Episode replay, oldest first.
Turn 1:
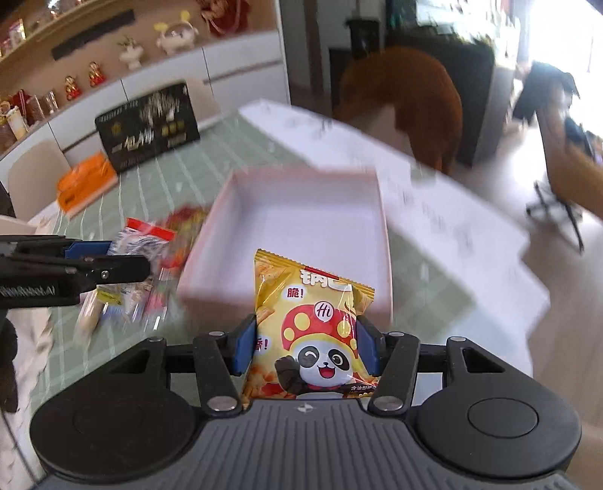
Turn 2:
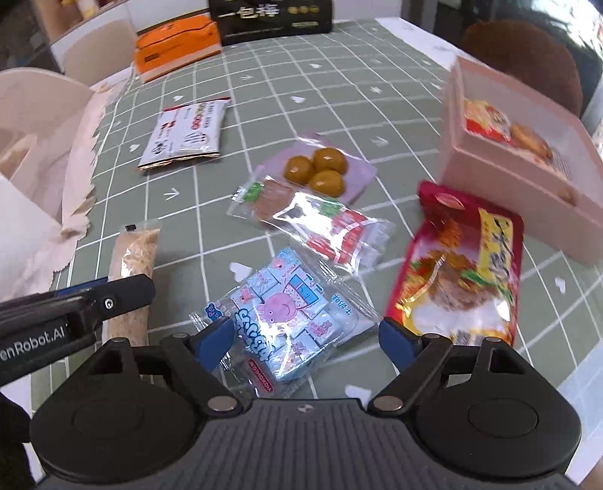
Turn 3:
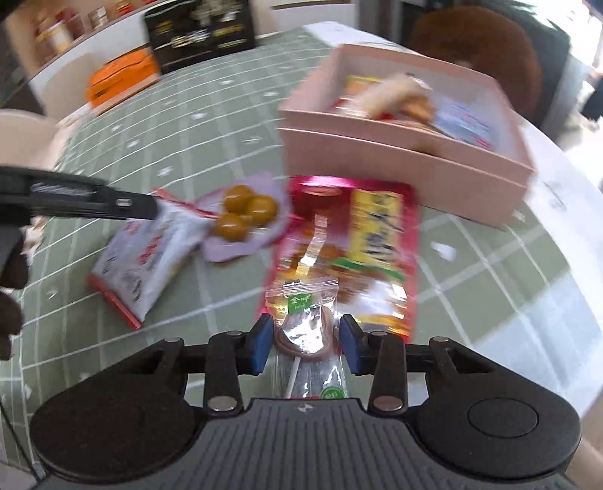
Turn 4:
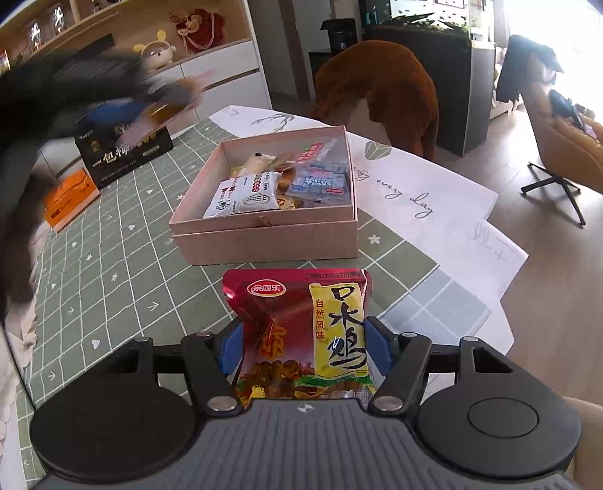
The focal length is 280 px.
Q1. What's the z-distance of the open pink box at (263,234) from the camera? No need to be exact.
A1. 11 inches

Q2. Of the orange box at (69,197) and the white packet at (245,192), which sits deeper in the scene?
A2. The orange box

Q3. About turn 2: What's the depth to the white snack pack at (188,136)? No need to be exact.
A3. 9 inches

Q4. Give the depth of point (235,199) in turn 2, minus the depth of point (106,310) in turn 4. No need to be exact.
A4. -3 inches

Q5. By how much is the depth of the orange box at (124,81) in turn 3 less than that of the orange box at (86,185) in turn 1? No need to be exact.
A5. 3 inches

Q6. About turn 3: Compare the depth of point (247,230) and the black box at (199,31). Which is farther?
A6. The black box at (199,31)

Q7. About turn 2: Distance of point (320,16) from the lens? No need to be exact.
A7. 16 inches

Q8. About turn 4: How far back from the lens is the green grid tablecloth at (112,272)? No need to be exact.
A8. 14 inches

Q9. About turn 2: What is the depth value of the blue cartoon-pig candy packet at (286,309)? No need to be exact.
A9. 5 inches

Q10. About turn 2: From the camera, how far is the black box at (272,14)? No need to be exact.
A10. 15 inches

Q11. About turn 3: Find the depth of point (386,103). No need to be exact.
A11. 10 inches

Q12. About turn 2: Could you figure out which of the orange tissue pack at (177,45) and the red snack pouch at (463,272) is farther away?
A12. The orange tissue pack

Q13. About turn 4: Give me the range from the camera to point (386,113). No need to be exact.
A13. 33 inches

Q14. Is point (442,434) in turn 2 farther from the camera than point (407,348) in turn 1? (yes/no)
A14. No

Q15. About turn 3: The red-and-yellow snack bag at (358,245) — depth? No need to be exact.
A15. 7 inches

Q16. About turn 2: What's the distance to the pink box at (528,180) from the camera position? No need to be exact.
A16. 6 inches

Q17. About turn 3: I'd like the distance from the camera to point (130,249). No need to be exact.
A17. 8 inches

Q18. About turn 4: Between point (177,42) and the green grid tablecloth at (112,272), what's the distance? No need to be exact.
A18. 60 inches

